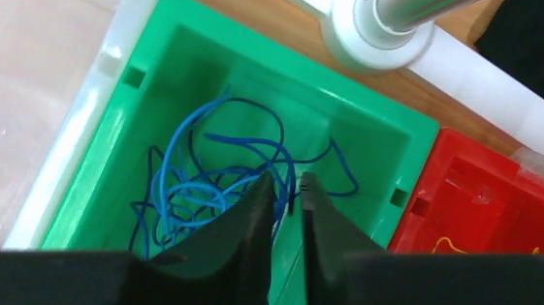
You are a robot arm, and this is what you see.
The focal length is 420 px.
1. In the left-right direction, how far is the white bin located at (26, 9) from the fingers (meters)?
left by 0.138
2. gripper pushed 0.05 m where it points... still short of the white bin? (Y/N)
Y
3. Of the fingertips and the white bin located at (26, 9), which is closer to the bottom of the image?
the fingertips
